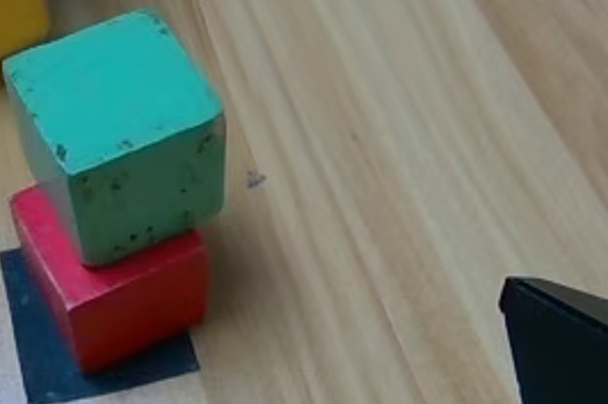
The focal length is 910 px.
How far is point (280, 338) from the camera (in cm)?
26.1
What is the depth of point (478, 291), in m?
0.268
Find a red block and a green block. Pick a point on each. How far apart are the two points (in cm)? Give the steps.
Red block: at (117, 309), depth ≈ 23.6 cm
Green block: at (122, 119), depth ≈ 20.5 cm
Gap across the image ≈ 4.5 cm
Depth gap = 23.6 − 20.5 = 3.1 cm
Distance = √(gap across the image² + depth gap²) = √(4.5² + 3.1²) = 5.5 cm
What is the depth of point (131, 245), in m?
0.227
